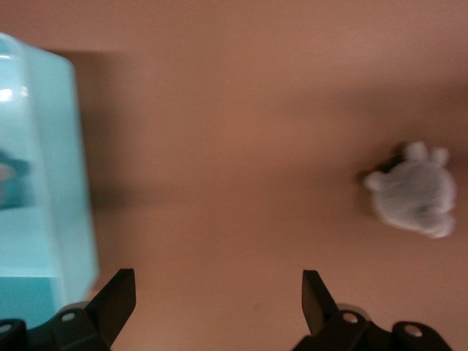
[request] Based on this wrist cam shot, is the small white plush toy @ (413, 197) left of where the TCP is now? Yes or no?
[reply] No.
[request] How much should the claw move across and up or down to aim at the blue container @ (28, 173) in cm? Round it.
[reply] 26 centimeters left and 5 centimeters up.
[request] gripper pushed 40 centimeters where it points... still short of the small white plush toy @ (413, 197)? Yes or no?
[reply] No.
